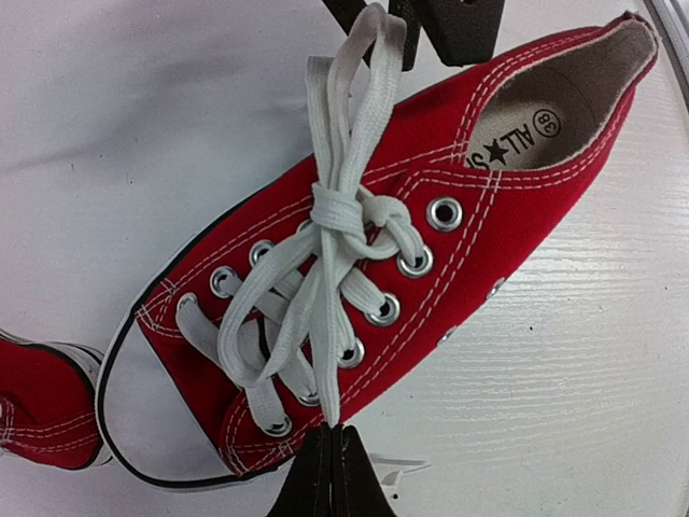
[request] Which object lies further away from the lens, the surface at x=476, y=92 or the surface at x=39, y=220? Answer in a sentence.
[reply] I think the surface at x=39, y=220.
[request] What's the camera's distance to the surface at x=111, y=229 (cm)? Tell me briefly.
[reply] About 16.6 centimetres from the camera.
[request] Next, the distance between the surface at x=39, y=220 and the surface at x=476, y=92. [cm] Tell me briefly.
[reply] Straight line: 23.9 centimetres.
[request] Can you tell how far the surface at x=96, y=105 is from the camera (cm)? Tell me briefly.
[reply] 18.0 centimetres or so.
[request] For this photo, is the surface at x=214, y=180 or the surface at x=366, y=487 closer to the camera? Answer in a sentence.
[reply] The surface at x=366, y=487 is closer.
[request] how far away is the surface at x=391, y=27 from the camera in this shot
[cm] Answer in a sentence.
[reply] The camera is 9.0 centimetres from the surface at x=391, y=27.
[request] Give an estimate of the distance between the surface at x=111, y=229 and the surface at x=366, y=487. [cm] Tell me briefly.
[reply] Roughly 17.0 centimetres.
